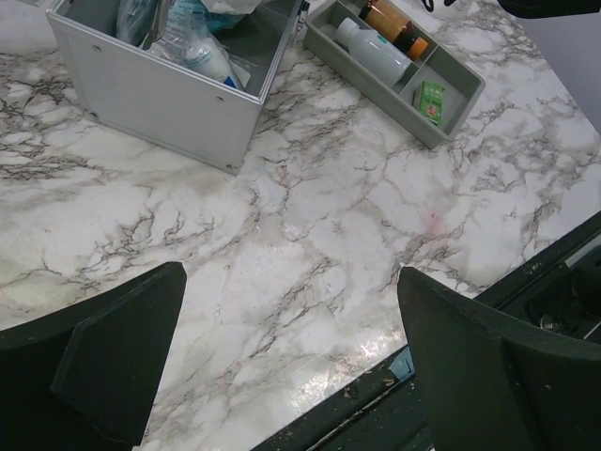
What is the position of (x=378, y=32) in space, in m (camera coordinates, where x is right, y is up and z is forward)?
(0.102, 0.266, 0.492)

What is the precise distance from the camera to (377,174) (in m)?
0.44

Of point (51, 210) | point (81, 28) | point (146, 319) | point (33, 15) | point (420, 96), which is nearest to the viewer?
point (146, 319)

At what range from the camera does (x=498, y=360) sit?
71mm

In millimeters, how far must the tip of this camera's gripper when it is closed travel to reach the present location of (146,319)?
55

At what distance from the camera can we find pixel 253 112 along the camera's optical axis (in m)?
0.29

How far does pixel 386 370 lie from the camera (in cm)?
36.8

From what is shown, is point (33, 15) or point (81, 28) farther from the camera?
point (33, 15)

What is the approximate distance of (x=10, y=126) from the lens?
0.33 meters

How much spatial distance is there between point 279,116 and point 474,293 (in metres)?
0.31

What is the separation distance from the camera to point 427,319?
0.11m

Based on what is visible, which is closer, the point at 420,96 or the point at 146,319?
the point at 146,319

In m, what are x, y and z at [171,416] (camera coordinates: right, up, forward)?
(-0.106, -0.151, 0.295)

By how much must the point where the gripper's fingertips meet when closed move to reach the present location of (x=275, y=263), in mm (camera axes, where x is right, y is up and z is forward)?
(-21, -14, 217)

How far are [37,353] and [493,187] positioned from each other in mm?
536

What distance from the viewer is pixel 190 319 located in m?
0.32

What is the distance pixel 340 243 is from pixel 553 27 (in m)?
0.60

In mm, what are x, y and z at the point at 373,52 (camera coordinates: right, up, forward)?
(88, 221, 455)

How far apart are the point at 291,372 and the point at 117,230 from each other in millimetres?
203

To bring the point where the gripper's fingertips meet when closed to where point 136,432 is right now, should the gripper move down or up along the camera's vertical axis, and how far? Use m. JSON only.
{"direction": "down", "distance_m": 0.042}

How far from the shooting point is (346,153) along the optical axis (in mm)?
439

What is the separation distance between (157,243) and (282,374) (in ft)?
0.54

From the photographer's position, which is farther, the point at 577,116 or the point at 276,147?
the point at 577,116

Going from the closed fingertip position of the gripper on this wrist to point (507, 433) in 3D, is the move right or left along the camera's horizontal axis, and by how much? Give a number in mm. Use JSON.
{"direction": "right", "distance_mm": 46}

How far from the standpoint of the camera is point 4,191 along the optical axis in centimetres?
31.1

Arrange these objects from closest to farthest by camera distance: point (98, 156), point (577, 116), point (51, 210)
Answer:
point (51, 210), point (98, 156), point (577, 116)

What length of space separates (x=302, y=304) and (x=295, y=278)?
2.7cm
